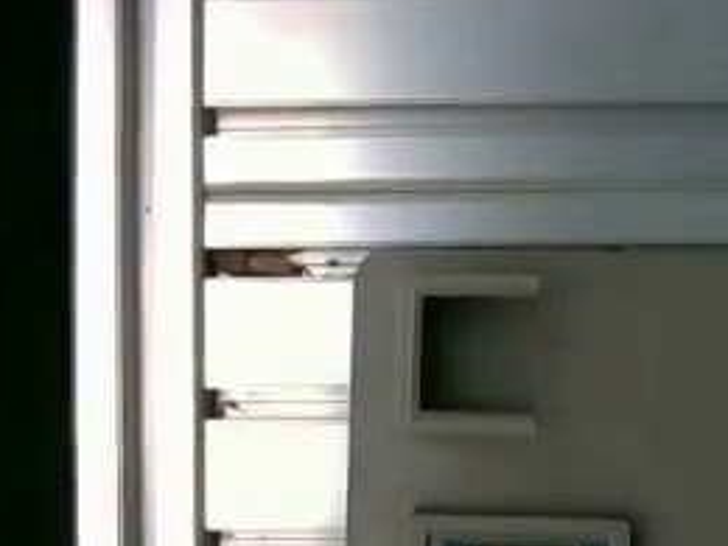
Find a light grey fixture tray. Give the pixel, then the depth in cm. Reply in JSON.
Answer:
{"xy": [695, 483], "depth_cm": 29.6}

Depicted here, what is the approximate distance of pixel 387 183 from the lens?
0.314 m

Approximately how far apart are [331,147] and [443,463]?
0.094 m

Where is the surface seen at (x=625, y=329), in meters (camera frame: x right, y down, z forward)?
(0.072, 0.015, 0.301)

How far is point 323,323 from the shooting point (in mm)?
313

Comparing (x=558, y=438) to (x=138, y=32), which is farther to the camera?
(x=138, y=32)

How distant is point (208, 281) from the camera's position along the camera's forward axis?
31.6 centimetres

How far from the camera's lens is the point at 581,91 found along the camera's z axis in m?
0.312

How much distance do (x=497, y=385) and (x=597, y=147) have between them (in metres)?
0.073

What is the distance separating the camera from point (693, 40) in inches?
12.22

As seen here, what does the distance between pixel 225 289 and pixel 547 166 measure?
0.097 metres

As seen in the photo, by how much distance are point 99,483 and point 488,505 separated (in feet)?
0.359

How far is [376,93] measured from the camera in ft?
1.036

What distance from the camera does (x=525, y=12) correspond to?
12.38 inches

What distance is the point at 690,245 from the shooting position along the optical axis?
307mm

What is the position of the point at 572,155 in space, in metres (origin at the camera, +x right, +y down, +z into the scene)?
(0.058, -0.033, 0.311)
